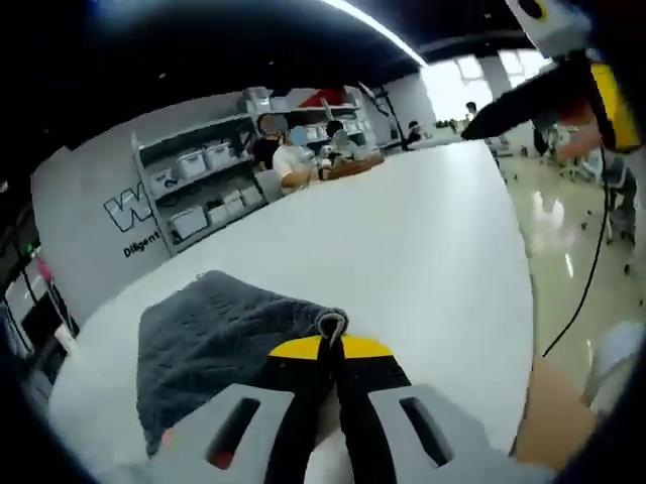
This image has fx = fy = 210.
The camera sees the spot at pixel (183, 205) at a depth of 7.3 ft.
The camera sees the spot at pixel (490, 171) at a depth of 1.4 ft.
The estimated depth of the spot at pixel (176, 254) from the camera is 5.5 ft.
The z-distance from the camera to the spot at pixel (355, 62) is 10.6 ft.
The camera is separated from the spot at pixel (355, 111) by 14.1 ft.
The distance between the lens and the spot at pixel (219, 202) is 8.5 ft.
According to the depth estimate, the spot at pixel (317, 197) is 2.8 ft from the camera.
